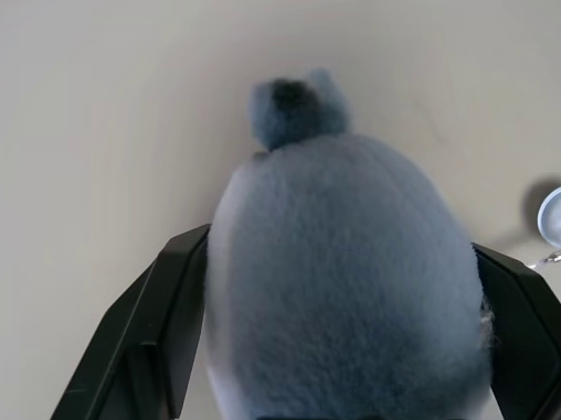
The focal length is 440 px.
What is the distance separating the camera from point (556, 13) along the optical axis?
0.480 feet

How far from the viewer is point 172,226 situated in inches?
7.03

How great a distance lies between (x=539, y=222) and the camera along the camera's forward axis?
0.466ft

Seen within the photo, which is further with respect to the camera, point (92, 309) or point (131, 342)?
point (92, 309)

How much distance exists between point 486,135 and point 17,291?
202 millimetres

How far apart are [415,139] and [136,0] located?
0.123 meters

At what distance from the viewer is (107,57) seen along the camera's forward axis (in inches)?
7.22

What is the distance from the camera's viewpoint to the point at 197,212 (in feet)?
0.578

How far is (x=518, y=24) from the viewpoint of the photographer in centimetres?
14.9

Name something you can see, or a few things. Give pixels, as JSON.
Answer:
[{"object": "small grey plush charm", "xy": [348, 280]}]

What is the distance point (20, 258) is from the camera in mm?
194

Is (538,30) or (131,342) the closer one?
(131,342)

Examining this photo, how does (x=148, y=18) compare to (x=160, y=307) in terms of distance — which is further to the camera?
(x=148, y=18)

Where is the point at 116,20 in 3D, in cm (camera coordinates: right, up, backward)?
(-6.6, 7.7, -18.2)

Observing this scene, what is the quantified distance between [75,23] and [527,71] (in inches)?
6.94

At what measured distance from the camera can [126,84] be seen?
0.182 metres

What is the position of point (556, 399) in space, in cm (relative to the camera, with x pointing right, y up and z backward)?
(5.3, -3.6, -7.9)

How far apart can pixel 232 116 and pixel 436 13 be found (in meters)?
0.084
